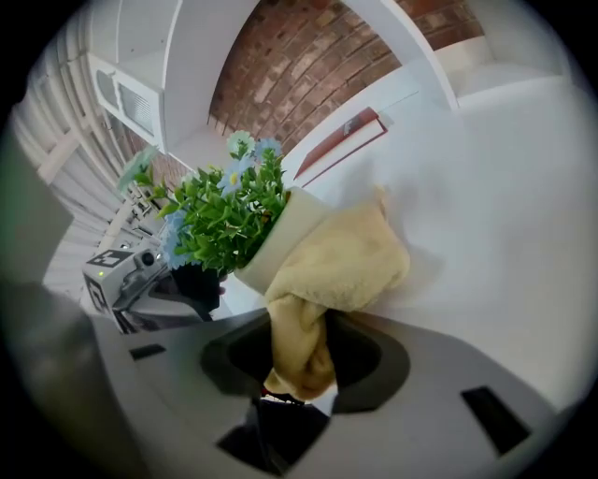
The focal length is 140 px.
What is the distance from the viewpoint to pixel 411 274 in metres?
0.092

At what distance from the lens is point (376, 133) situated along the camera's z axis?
0.227 meters

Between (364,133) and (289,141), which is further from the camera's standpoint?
(289,141)

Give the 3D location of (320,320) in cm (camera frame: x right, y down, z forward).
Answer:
(1.2, 5.7, 8.9)

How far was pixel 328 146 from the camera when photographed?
1.044 feet

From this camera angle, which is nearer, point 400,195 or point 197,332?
point 197,332

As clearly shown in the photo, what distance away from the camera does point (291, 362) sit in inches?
2.93

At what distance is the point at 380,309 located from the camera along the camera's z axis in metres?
0.097

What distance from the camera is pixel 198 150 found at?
1.589ft

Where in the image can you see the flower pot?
(283,236)

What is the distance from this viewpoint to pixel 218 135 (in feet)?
1.801

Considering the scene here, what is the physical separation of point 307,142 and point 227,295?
611mm

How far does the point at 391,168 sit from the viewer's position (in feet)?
0.538

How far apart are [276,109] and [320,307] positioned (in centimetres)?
69.4

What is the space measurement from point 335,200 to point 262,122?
599mm

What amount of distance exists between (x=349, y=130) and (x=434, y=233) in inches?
11.79

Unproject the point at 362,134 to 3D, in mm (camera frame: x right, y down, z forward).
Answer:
(118, -208, 236)
